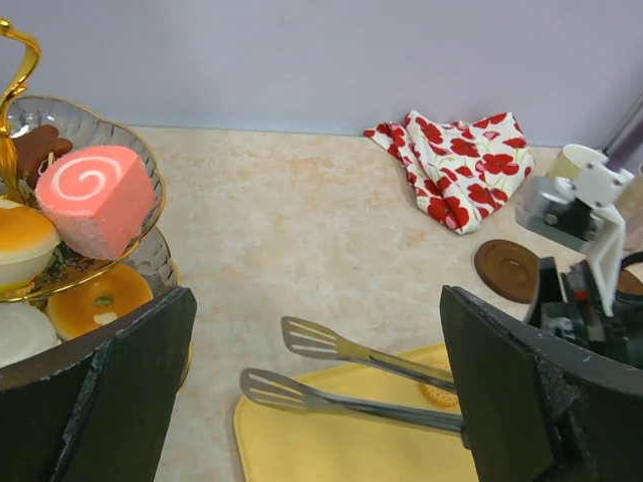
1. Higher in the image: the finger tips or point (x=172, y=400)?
the finger tips
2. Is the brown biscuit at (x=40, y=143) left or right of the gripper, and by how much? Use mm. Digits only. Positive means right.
-162
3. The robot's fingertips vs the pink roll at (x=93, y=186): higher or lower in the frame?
lower
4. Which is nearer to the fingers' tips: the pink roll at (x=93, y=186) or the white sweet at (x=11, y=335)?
pink roll
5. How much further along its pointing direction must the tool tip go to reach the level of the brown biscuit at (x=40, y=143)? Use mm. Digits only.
125
